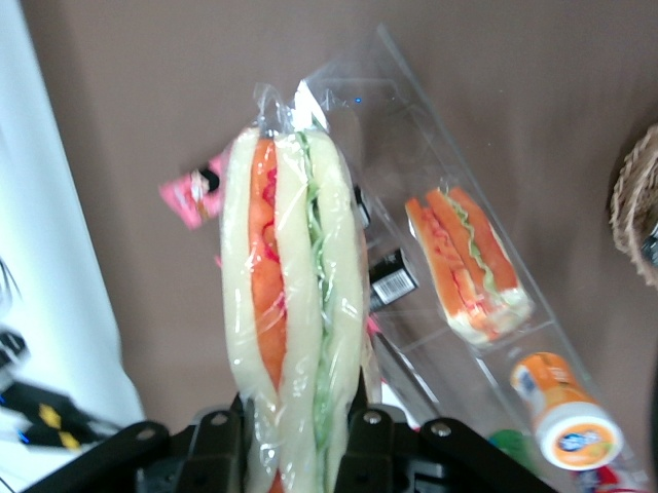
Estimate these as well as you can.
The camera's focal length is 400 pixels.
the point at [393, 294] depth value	14.4 inches
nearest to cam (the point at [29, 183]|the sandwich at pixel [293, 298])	the sandwich at pixel [293, 298]
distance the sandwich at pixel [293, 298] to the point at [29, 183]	20.5 inches
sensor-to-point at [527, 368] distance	14.0 inches
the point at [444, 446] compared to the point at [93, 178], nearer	the point at [444, 446]
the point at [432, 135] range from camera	17.4 inches
